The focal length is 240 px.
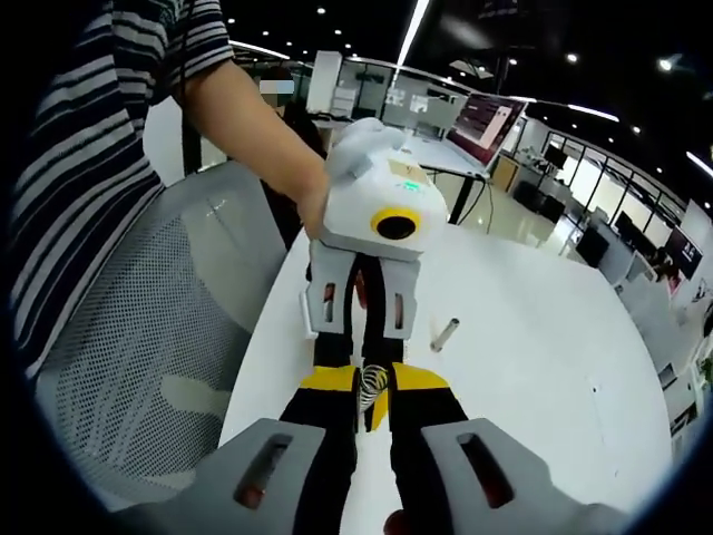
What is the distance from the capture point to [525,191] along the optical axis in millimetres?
3811

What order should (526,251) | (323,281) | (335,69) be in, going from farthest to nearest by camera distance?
1. (335,69)
2. (526,251)
3. (323,281)

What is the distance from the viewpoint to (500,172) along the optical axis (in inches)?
158.99

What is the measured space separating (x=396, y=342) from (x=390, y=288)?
39mm

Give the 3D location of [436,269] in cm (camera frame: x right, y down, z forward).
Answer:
(13.2, 0.8, 43.0)

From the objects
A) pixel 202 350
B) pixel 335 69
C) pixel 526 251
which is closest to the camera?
pixel 202 350

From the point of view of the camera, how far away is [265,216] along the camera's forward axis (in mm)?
341

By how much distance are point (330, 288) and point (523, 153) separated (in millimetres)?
5645

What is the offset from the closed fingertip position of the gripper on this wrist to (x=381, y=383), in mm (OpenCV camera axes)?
(6, 15, 14)

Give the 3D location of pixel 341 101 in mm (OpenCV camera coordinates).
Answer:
(-530, -3566, 4274)

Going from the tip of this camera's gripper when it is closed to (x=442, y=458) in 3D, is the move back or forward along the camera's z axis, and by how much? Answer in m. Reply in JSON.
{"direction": "back", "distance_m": 0.084}

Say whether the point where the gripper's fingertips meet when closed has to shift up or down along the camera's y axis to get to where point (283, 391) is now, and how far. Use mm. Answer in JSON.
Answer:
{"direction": "down", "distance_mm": 71}

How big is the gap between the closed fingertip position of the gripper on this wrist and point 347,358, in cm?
2.2

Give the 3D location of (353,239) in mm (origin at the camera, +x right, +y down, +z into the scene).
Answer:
(-8, -16, 149)

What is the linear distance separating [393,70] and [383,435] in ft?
18.495

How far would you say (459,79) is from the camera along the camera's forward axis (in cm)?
372.3

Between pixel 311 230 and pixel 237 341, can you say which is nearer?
pixel 311 230

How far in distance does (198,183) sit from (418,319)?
0.342 m

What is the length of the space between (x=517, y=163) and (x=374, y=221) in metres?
5.132

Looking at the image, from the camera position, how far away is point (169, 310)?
0.584 feet

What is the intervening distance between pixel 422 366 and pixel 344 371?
0.202m

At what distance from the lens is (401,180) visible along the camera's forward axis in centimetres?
12.0

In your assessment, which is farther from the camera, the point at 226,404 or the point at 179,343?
the point at 226,404

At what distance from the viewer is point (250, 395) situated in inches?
7.77

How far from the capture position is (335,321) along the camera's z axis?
0.482ft

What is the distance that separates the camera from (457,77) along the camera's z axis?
3.702 meters

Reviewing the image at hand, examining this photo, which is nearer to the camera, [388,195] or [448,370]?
[388,195]
